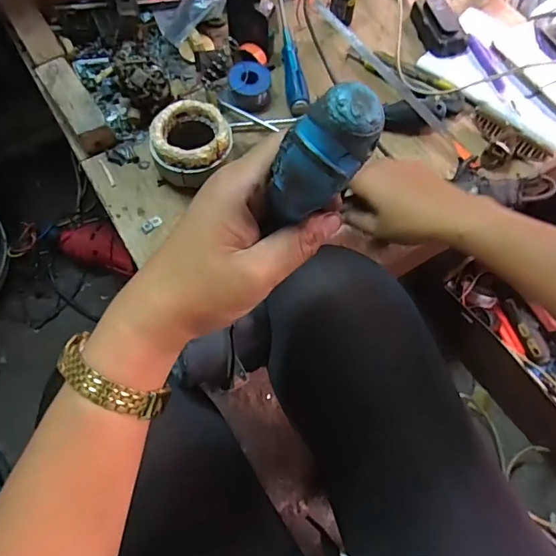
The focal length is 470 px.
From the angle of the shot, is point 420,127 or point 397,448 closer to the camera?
point 397,448

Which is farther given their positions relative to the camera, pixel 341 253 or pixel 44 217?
pixel 44 217

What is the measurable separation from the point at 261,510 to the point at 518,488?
51.6cm

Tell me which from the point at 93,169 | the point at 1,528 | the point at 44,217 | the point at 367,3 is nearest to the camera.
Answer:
the point at 1,528

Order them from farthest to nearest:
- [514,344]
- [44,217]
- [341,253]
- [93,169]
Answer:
[44,217], [514,344], [93,169], [341,253]

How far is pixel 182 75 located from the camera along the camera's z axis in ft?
2.019

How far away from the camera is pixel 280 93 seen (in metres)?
0.605

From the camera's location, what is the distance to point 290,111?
597mm

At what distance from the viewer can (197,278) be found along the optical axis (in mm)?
219

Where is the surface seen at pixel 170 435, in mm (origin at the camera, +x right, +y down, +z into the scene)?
(-93, 135, 409)

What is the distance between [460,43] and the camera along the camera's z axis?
623 millimetres

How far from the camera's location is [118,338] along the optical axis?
22.4 cm

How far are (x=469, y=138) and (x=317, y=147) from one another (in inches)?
19.95

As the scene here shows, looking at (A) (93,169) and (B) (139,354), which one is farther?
(A) (93,169)

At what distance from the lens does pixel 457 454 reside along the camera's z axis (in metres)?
0.409

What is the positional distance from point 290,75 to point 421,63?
0.582ft

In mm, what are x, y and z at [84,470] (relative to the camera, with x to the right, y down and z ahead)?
(-89, 89, 219)

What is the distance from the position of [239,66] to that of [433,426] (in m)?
0.464

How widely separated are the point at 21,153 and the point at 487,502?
951 mm

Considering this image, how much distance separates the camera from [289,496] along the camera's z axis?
0.742 m

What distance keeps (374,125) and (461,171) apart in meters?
0.436

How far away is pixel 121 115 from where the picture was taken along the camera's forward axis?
0.583 m

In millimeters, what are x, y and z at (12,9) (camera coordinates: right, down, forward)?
(-340, -344, 591)
